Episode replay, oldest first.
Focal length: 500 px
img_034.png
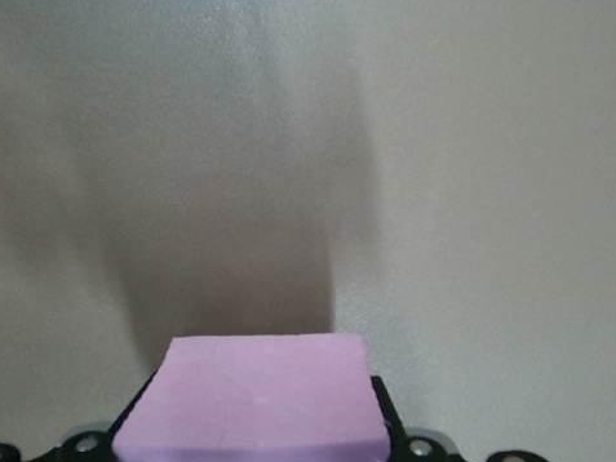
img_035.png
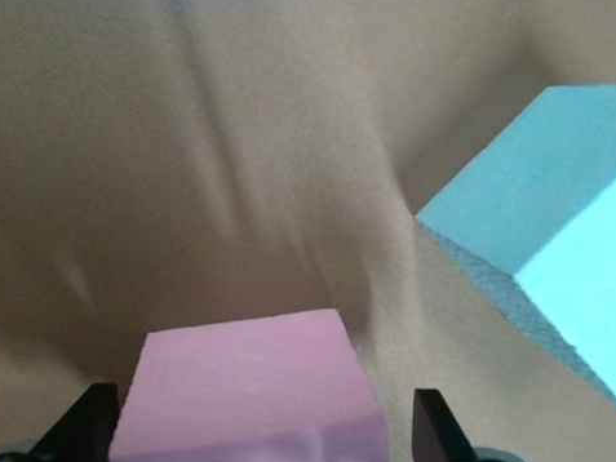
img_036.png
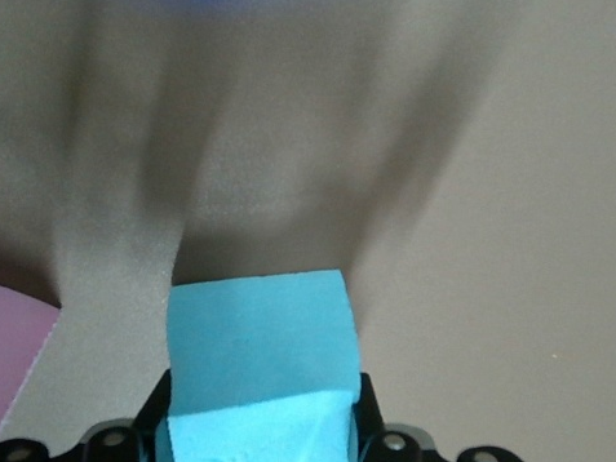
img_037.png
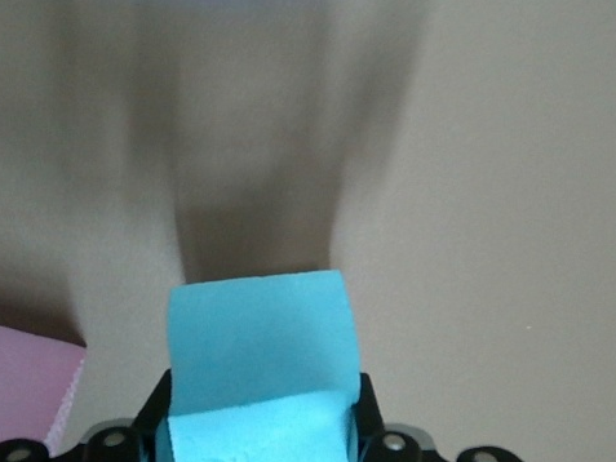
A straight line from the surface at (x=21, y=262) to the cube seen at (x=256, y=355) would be 11.1 cm long.
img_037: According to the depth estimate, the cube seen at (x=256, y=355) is 14.5 cm from the camera.
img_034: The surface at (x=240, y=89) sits 17.4 cm from the camera.
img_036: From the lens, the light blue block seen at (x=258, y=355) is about 14.6 cm away.
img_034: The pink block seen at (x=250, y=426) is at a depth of 12.0 cm.
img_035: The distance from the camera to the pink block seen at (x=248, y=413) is 11.8 cm.
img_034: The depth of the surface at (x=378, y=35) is 17.6 cm.
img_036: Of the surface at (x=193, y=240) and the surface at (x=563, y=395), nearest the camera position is the surface at (x=193, y=240).
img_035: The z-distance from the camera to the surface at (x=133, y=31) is 13.8 cm.
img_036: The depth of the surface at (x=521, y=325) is 20.7 cm.
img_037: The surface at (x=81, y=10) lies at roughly 15.9 cm from the camera.
